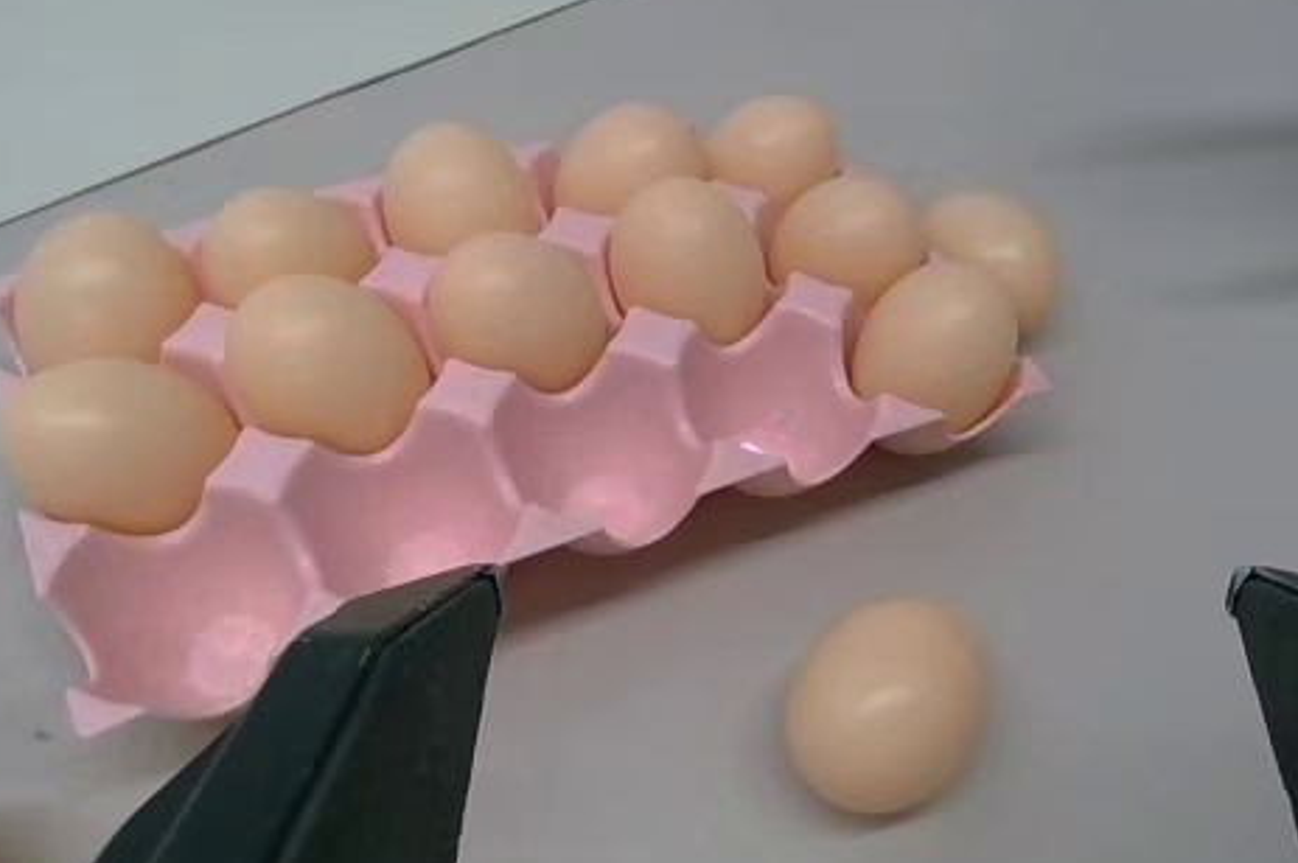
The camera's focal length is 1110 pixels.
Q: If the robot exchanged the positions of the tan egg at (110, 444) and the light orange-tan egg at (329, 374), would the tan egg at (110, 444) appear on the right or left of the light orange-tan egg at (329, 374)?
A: right
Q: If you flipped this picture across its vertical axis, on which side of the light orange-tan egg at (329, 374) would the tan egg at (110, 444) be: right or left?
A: right
